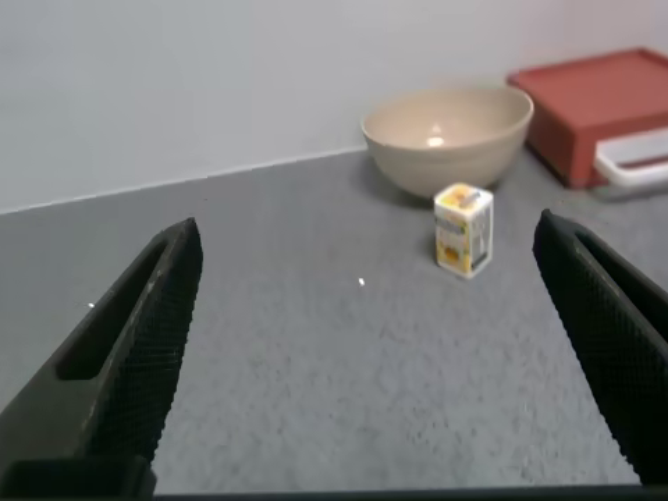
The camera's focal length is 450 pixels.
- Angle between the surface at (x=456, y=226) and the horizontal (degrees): 89 deg
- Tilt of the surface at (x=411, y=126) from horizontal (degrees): 57 deg
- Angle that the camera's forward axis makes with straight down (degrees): 54 deg
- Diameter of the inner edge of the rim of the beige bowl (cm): 19 cm
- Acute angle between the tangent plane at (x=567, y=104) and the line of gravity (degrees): 86 deg
